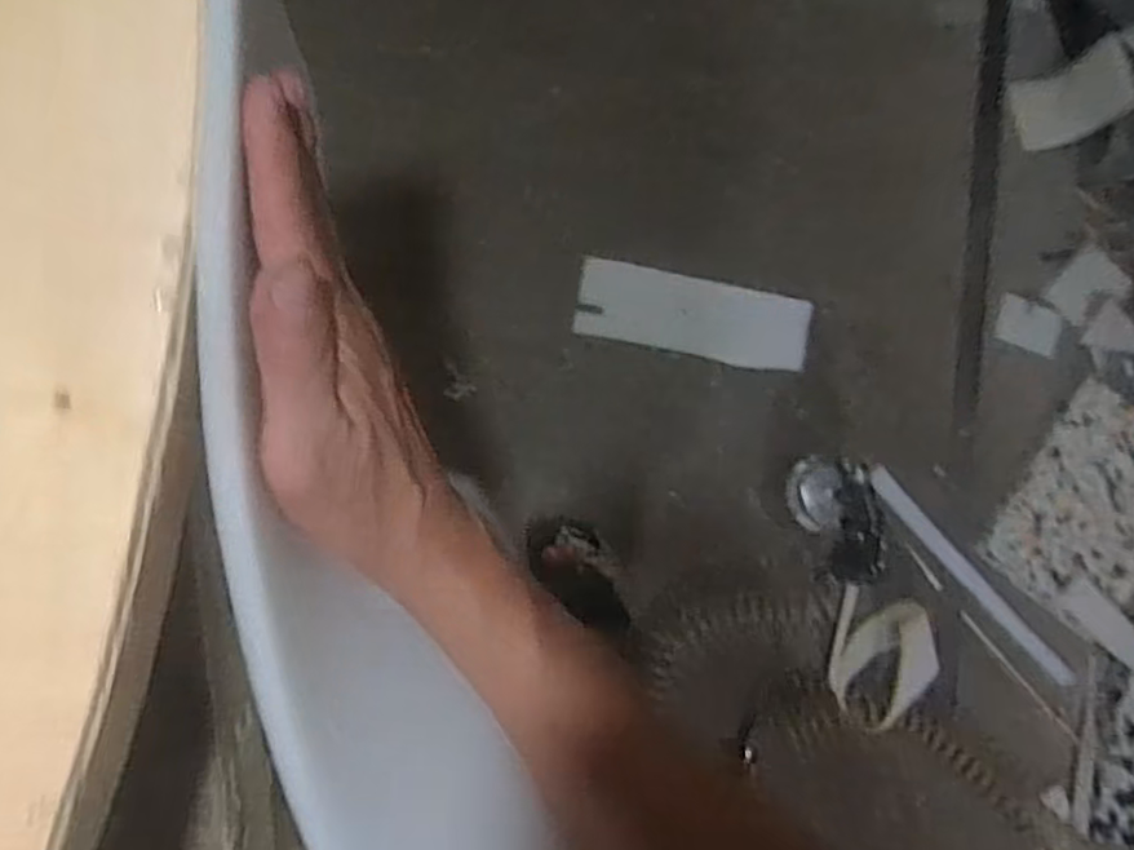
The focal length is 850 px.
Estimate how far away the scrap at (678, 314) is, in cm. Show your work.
Endpoints: (577, 294), (807, 343)
Actual size ≈ 31.4 cm
Apparent size = sqrt((807 - 577)^2 + (343 - 294)^2) = 235 px
Distance from the camera = focal length * actual size / apparent size = 850 * 31.4 / 235 = 113.6 cm
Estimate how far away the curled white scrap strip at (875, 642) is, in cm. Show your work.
Endpoints: (847, 584), (889, 728)
Actual size ≈ 19.9 cm
Apparent size = sqrt((889 - 847)^2 + (728 - 584)^2) = 150 px
Distance from the camera = focal length * actual size / apparent size = 850 * 19.9 / 150 = 112.8 cm
